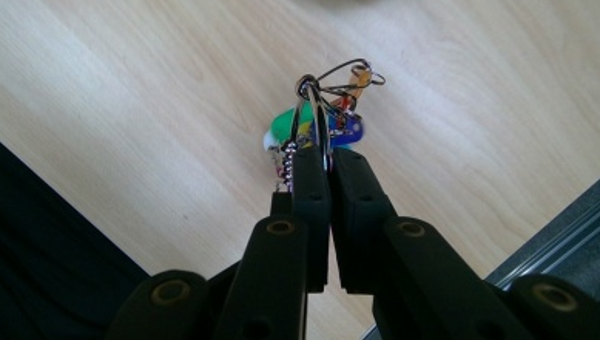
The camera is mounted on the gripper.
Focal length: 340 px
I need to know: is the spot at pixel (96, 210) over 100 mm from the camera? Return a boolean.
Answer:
True
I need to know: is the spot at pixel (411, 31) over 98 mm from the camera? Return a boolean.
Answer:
True
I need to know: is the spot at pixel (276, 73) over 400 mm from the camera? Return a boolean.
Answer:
False
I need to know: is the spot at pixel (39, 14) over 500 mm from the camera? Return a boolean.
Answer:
False
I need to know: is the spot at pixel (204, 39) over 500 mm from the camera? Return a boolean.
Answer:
False
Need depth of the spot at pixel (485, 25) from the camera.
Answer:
0.248 m.
